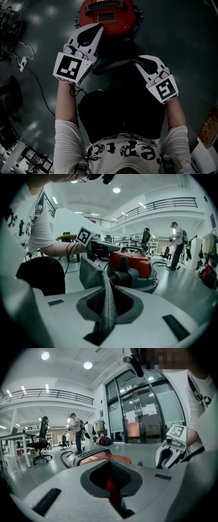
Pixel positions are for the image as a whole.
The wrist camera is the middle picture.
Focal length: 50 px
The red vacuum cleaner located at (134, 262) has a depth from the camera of 17.3cm.
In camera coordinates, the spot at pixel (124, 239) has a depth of 245.4cm.
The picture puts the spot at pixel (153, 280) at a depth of 16.9cm.
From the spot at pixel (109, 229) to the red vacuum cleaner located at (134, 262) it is 699.4cm.
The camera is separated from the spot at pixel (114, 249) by 23.1cm.
